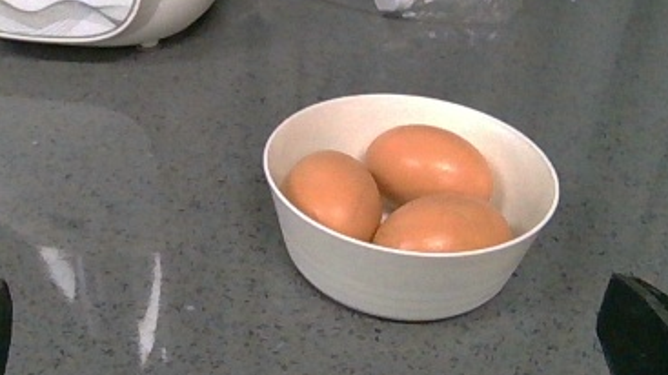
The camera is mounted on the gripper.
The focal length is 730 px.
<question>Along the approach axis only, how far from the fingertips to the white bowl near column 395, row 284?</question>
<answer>0.125 m</answer>
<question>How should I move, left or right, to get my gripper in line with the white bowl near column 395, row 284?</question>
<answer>right</answer>
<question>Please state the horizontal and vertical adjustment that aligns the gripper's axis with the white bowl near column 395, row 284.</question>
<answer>right 0.051 m; down 0.109 m</answer>
